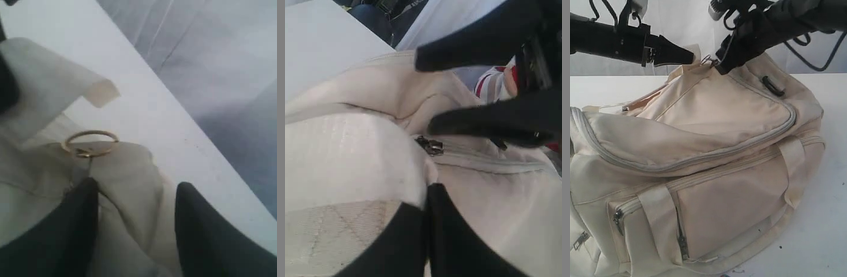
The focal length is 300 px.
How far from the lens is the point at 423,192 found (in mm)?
107

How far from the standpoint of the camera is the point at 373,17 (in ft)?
4.880

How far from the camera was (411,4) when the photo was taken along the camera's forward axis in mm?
2574

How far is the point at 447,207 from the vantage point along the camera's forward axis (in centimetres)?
9.6

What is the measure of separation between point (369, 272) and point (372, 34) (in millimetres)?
682

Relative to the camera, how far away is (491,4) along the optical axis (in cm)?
197.0

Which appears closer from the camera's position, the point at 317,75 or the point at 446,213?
the point at 446,213

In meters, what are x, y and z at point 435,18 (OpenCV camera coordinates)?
(0.082, -0.863, 2.106)

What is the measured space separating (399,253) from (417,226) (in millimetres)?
14

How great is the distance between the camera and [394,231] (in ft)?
0.270

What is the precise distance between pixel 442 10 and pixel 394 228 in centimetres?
219.3

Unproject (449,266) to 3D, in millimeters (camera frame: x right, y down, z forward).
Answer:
(6, 28, 66)

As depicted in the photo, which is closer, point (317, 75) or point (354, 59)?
point (317, 75)

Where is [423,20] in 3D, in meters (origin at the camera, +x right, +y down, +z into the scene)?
(-0.004, -0.859, 2.127)

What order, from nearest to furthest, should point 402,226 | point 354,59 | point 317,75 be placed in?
point 402,226
point 317,75
point 354,59

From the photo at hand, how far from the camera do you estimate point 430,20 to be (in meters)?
2.121

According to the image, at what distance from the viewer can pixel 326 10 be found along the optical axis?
2.081ft

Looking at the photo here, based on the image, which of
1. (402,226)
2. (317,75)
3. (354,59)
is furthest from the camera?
(354,59)

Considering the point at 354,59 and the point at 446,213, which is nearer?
the point at 446,213

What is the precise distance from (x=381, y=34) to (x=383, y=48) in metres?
0.896

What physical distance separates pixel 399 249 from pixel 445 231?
0.048 ft

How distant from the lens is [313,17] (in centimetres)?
58.3

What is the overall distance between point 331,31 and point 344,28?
0.158 ft
